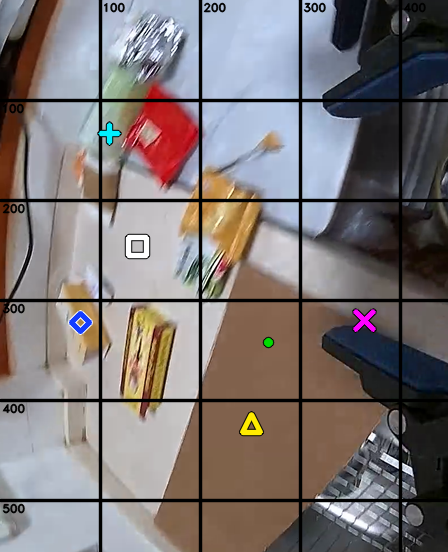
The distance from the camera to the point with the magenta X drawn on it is 10.0 in.
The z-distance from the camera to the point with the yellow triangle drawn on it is 13.2 in.
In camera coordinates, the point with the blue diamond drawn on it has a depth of 19.4 in.
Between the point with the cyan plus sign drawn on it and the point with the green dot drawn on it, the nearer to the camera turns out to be the point with the green dot drawn on it.
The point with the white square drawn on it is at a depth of 17.1 in.
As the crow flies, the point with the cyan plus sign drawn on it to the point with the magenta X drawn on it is 13.8 in.
